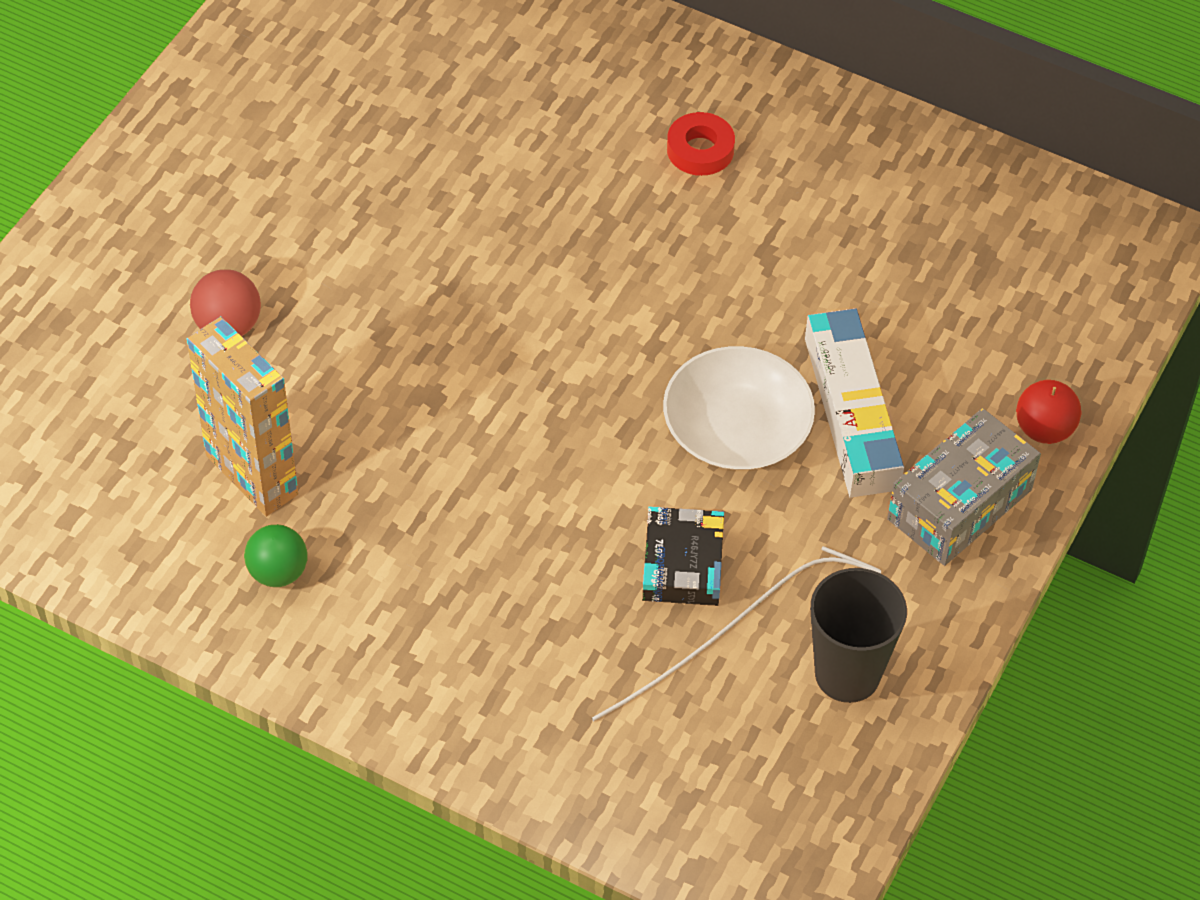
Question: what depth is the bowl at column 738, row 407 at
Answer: I'd say 274 cm.

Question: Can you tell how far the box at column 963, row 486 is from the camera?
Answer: 262 cm.

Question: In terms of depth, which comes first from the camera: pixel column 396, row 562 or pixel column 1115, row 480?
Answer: Should be pixel column 396, row 562.

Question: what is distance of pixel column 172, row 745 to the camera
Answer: Roughly 327 cm from the viewpoint.

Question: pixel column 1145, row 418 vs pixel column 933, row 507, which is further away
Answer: Farther: pixel column 1145, row 418

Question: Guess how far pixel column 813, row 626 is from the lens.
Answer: The depth is 249 cm.

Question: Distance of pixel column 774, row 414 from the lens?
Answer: It's 273 cm away.

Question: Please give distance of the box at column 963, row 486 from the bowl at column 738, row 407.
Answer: ~24 cm

